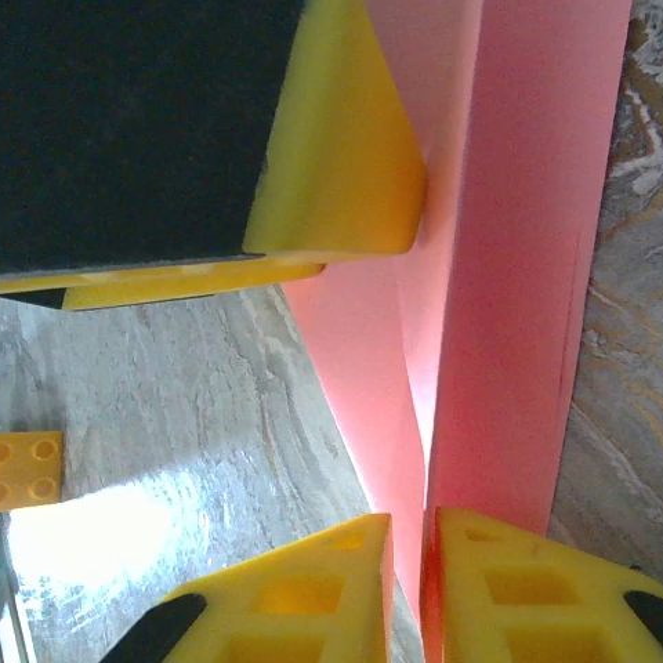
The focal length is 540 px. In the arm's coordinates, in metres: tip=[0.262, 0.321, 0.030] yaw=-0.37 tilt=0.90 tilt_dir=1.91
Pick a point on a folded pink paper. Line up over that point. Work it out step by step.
Folded pink paper: pixel (520, 207)
Where the gripper would land: (459, 525)
Gap right in the image ≈ 0.021 m
Gap up in the image ≈ 0.057 m
Image right, in the arm's axes = (cos(yaw), sin(yaw)) = (cos(-0.37), sin(-0.37)) = (0.932, -0.362)
Image up, in the arm's axes = (-sin(yaw), cos(yaw)) = (0.362, 0.932)
Move = gap right × image right + gap up × image up = 0.021 × (0.932, -0.362) + 0.057 × (0.362, 0.932) = (0.040, 0.046) m
New position = tip + move = (0.262, 0.321) + (0.040, 0.046) = (0.302, 0.367) m
Length of the move = √(0.040² + 0.046²) = 0.061 m
Lined up to begin with (within 0.02 m)? 0.061 ≥ 0.02, so no
